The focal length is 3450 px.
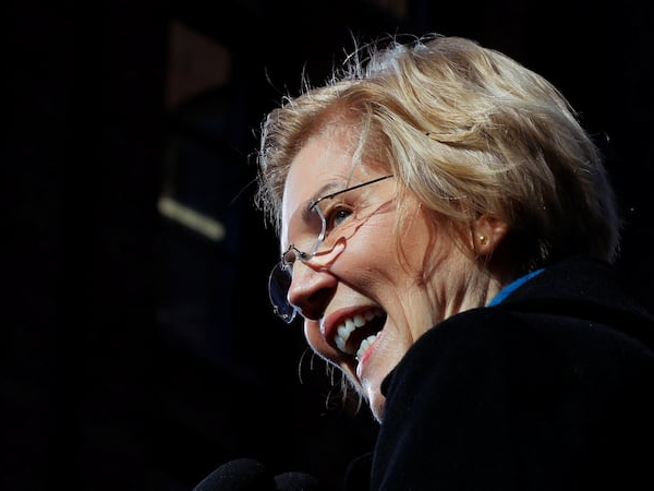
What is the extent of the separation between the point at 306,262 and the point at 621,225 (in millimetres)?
715

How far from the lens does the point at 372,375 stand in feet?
20.2

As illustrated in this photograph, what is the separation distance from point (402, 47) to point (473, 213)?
107 centimetres

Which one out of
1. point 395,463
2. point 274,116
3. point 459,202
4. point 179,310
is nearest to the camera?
point 395,463

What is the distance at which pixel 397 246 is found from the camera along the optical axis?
20.0 feet

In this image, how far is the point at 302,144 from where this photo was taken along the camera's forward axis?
698 cm

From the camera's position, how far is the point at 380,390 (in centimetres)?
554

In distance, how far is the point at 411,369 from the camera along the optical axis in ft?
16.4

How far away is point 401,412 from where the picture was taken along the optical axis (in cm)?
496

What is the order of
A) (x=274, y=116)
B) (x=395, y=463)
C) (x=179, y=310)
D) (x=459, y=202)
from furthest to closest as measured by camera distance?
(x=179, y=310) → (x=274, y=116) → (x=459, y=202) → (x=395, y=463)

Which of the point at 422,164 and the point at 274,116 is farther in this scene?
the point at 274,116

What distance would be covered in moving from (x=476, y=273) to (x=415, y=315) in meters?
0.14

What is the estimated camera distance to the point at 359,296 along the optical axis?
6.22 m

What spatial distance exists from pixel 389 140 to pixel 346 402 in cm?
221

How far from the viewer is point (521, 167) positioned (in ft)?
19.8

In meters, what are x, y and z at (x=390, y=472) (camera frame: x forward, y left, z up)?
(4.77, -0.09, -0.31)

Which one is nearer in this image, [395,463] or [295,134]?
[395,463]

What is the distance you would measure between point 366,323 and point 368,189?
256mm

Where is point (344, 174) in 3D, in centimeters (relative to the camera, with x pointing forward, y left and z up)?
(650, -3, 13)

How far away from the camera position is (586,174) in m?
6.24

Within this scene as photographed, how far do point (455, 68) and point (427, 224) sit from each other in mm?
438

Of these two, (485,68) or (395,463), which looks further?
(485,68)

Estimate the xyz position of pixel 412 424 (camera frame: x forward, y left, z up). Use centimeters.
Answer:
(486, -12, -25)
